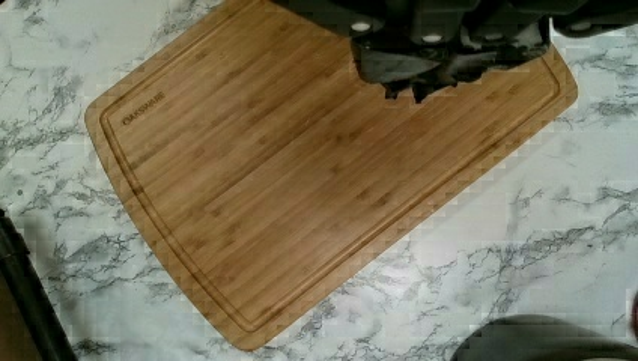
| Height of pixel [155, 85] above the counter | 0.7 in |
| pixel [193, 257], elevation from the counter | 0.7 in |
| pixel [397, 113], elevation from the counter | 0.8 in |
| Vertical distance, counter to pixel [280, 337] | 0.0 in |
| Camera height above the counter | 17.8 in |
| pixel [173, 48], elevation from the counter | 0.7 in |
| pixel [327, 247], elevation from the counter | 0.7 in |
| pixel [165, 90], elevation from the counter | 0.7 in |
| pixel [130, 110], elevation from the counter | 0.6 in |
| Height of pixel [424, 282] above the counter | 0.0 in |
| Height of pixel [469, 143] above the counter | 0.8 in |
